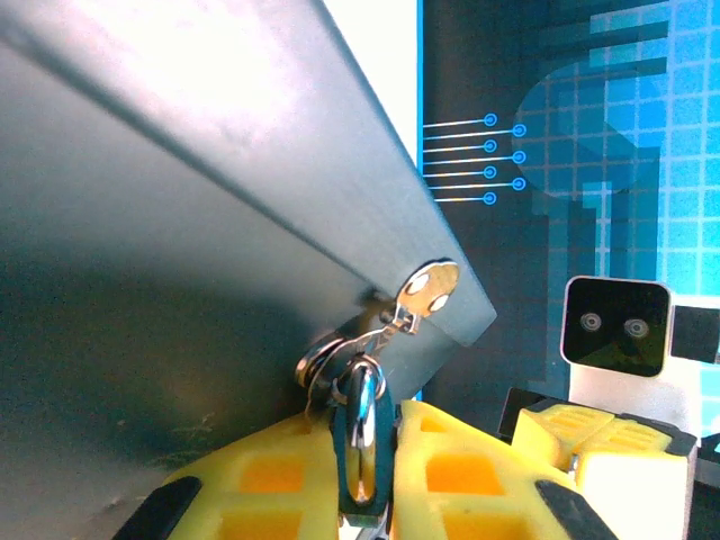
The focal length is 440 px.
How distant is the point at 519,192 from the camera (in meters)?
0.62

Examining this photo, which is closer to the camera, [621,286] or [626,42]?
[621,286]

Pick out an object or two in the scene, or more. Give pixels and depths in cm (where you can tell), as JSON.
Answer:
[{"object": "small metal hasp", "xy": [431, 290]}, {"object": "little padlock", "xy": [360, 422], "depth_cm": 6.8}]

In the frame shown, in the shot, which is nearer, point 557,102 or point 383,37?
point 383,37

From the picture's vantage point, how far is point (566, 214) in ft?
1.97

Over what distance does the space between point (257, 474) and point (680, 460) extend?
0.13 meters

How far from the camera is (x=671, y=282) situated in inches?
21.60

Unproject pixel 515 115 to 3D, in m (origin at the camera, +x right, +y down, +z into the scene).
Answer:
(0.223, -0.220, 0.622)

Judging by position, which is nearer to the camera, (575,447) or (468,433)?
(468,433)

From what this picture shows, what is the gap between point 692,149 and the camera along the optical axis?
0.53 metres

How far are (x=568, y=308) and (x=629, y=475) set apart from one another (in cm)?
9.8

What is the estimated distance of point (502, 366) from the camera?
64.3 cm

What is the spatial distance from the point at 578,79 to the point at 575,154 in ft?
0.33

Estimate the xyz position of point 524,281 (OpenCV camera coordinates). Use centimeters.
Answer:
(23.6, 1.8, 62.6)

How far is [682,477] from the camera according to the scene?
0.12m

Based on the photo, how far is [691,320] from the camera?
0.19 metres

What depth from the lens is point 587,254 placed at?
59.0 cm

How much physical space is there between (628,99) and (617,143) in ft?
0.19
